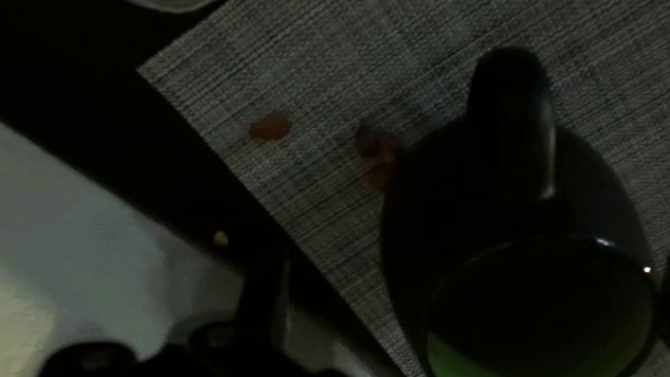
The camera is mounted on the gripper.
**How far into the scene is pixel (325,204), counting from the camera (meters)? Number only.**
0.340

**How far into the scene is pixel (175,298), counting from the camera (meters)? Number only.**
0.345

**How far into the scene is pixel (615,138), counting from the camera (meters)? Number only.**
0.327

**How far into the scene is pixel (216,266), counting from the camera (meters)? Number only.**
0.359

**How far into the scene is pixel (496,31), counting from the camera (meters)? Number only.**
0.297

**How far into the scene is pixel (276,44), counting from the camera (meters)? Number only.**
0.297

